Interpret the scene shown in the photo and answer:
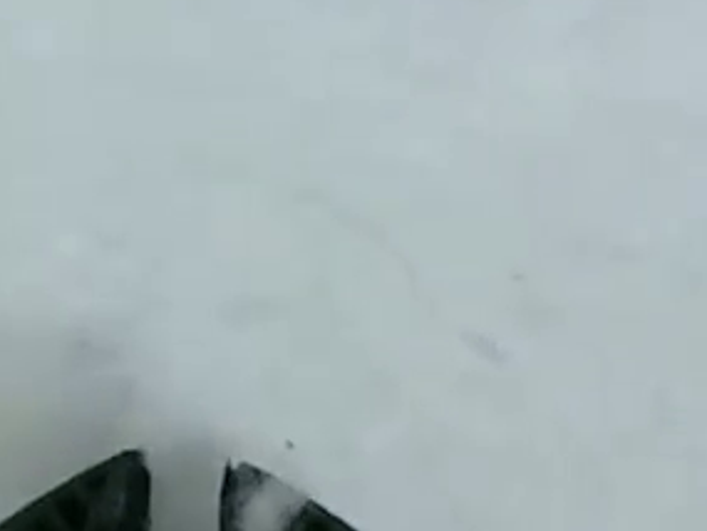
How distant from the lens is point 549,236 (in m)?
0.13

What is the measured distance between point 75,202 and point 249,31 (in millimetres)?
27

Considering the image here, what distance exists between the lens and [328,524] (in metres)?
0.12

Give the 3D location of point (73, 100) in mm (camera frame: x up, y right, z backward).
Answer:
(18, -30, -121)

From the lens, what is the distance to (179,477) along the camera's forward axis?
134mm

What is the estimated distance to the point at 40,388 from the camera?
130 millimetres

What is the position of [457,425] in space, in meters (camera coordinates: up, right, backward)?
(-0.019, 0.012, -0.134)

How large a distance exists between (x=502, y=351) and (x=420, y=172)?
23mm

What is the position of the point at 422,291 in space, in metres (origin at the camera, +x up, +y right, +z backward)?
(-0.003, 0.008, -0.129)

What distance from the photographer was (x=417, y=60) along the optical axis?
0.12 m

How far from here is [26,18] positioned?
0.12 m

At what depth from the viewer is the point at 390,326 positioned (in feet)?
0.43

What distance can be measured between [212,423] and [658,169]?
58mm

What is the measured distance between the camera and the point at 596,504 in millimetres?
139

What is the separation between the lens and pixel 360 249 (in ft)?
0.42

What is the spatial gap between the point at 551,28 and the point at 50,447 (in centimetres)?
7.4

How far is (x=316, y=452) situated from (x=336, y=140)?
3.8cm

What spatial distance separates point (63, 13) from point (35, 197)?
0.79 inches
